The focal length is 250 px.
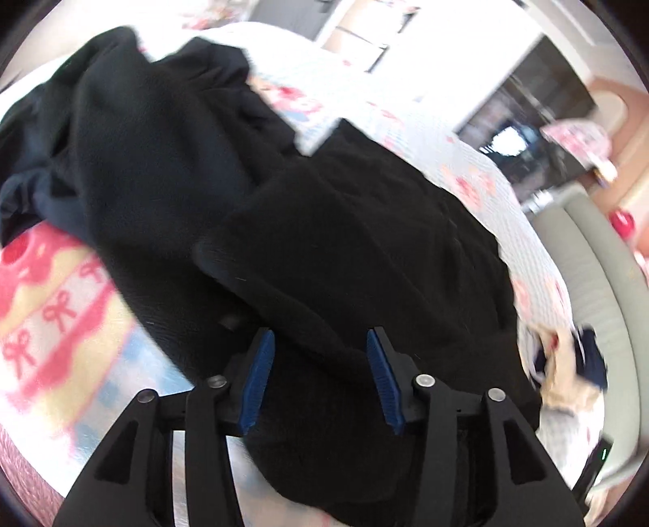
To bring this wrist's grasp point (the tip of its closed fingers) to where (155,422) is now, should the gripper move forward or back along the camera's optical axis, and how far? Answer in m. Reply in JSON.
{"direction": "back", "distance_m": 0.080}

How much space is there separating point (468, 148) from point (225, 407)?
4.094 feet

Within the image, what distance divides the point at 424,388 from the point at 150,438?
0.084 metres

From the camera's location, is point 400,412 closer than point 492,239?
Yes

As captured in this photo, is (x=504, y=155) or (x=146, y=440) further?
(x=504, y=155)

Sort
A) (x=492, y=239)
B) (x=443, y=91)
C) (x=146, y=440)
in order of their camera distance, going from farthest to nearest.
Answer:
(x=443, y=91)
(x=492, y=239)
(x=146, y=440)

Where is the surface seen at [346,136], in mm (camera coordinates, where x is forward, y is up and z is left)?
(411, 242, -47)

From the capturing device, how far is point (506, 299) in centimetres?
36.8

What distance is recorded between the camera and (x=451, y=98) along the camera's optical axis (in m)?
1.593

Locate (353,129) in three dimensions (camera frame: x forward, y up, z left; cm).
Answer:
(44.1, 27.7, -6.6)

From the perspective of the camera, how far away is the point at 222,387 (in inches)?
2.73

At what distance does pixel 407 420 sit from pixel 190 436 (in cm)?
6.2

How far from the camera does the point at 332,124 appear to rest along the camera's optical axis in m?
0.440

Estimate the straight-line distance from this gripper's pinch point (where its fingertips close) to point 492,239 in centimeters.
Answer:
54.1

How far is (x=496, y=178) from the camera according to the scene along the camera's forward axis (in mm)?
901

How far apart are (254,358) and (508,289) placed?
0.493 m

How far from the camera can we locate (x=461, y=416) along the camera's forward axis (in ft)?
0.195

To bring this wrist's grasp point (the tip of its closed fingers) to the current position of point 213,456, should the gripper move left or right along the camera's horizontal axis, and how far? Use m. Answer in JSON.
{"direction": "left", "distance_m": 0.025}

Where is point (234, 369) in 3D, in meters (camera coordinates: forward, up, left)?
(0.082, -0.037, 0.032)

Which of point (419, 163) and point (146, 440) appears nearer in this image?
point (146, 440)

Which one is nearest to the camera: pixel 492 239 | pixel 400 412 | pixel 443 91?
pixel 400 412

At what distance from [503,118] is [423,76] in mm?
831

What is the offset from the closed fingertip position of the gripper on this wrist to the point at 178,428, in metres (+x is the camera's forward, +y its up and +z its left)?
(-0.072, -0.018, 0.046)

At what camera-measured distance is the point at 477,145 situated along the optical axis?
1.783 metres

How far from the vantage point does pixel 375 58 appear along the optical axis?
1.557m

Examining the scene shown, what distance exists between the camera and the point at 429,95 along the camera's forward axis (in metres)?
1.648
